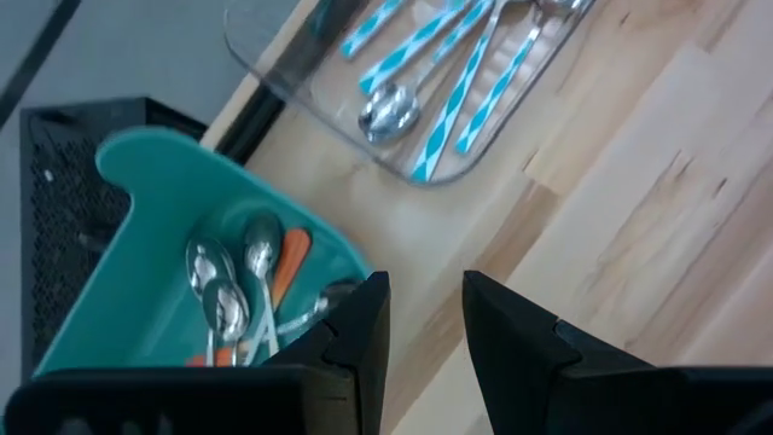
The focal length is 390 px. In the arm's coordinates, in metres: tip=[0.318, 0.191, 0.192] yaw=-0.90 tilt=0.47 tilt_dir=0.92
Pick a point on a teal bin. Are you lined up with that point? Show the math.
Teal bin: pixel (158, 242)
Where the gripper would land: (436, 272)
Error right in the image ~ -0.201 m
Error up in the image ~ 0.024 m
Image right, in the arm's axes = (cos(yaw), sin(yaw)) = (cos(-0.90), sin(-0.90)) = (0.622, -0.783)
Image up, in the arm's axes = (-sin(yaw), cos(yaw)) = (0.783, 0.622)
Move = error right * image right + error up * image up = -0.201 * (0.622, -0.783) + 0.024 * (0.783, 0.622) = (-0.106, 0.172) m
New position = tip + move = (0.318, 0.191) + (-0.106, 0.172) = (0.212, 0.363) m
Distance to move = sqrt((-0.106)**2 + 0.172**2) = 0.202 m
Lined up (within 0.02 m)? 0.202 >= 0.02, so no
